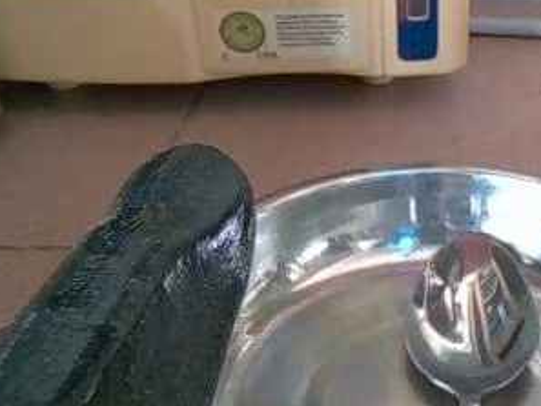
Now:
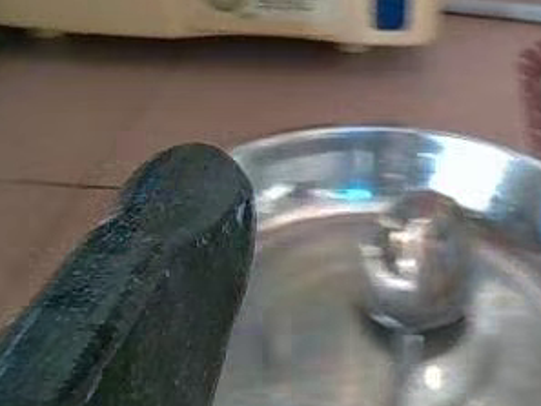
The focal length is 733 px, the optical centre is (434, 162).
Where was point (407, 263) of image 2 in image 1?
[459, 316]
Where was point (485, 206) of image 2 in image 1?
[539, 251]
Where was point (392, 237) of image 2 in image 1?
[441, 288]
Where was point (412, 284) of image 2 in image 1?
[468, 341]
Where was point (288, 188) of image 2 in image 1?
[326, 241]
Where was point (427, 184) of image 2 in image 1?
[474, 228]
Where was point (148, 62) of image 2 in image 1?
[168, 110]
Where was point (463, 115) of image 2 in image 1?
[500, 145]
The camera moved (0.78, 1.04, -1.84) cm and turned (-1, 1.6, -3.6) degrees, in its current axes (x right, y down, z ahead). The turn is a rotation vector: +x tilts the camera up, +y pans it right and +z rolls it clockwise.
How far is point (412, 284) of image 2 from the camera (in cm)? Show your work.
Same point in image 1: (468, 341)
Lens distortion: small
Corrected for the turn = (468, 341) rotated by (1, -1.6, 3.6) degrees = (437, 329)
Parallax in y = 329 - 284 = 45 px
Pixels from centre = 329 - 162 = 167 px
Depth = (focal length * move down - pixels from centre * move ahead) / parallax = (733 * 1.04 - 167 * (-1.84)) / 45 = (762.32 - (-307.28)) / 45 = 1069.6 / 45 = 23.8 cm
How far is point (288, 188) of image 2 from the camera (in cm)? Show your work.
Same point in image 1: (326, 241)
Lens distortion: small
Corrected for the turn = (326, 241) rotated by (1, -1.6, 3.6) degrees = (301, 221)
Parallax in y = 221 - 188 = 33 px
Pixels from centre = 221 - 162 = 59 px
Depth = (focal length * move down - pixels from centre * move ahead) / parallax = (733 * 1.04 - 59 * (-1.84)) / 33 = (762.32 - (-108.56)) / 33 = 870.88 / 33 = 26.4 cm
